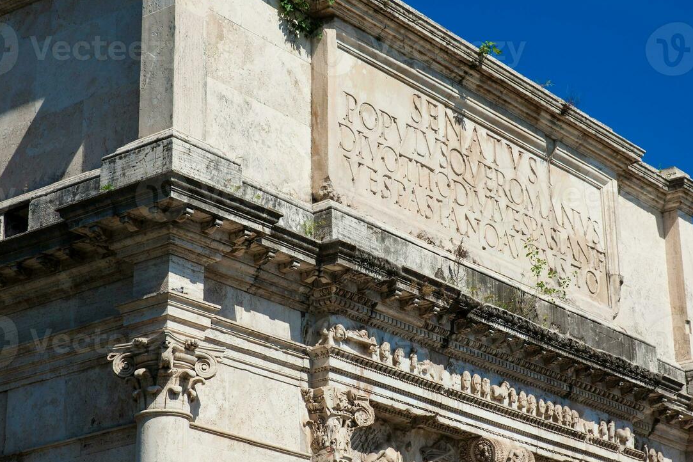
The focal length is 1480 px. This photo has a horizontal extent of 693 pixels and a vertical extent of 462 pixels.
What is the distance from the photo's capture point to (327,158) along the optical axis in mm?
14867

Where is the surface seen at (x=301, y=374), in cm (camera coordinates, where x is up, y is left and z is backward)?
(-135, 42, -1396)

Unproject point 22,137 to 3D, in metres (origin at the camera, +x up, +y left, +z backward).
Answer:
(0.94, 3.24, -14.83)

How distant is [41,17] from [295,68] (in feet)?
8.69

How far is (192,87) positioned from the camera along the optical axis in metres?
13.5

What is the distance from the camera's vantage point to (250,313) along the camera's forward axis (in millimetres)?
13623

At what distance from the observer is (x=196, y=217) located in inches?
499

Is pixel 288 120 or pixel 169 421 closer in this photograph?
pixel 169 421

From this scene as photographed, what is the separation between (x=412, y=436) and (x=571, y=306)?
3430 millimetres

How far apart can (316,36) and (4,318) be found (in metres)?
4.28

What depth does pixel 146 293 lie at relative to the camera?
42.1 feet

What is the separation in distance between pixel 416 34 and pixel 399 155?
4.58 feet

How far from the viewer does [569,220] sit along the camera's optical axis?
18.4 meters

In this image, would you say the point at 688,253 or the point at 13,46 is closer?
the point at 13,46

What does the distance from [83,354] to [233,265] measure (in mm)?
1569

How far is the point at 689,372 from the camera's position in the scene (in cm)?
1959

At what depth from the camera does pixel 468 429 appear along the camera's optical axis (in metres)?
15.5

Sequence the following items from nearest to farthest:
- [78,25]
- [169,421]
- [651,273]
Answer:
[169,421], [78,25], [651,273]

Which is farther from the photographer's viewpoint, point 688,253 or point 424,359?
point 688,253

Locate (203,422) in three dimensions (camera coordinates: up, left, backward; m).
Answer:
(-1.65, 1.23, -12.80)

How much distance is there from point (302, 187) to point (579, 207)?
204 inches

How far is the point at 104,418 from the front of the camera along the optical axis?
513 inches

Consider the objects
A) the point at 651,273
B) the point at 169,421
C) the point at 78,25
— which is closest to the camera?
the point at 169,421
